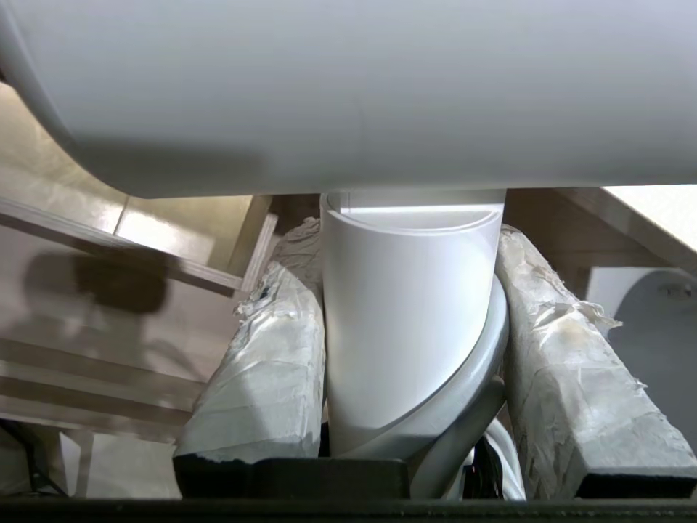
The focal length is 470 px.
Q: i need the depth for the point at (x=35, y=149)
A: 66.0 centimeters
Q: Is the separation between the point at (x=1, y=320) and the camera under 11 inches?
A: No
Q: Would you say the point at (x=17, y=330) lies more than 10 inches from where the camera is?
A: Yes
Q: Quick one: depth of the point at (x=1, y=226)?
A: 63.9 centimeters
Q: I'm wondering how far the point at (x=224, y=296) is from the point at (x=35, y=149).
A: 32.5 centimeters
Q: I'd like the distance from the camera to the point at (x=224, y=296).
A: 74.9 centimeters
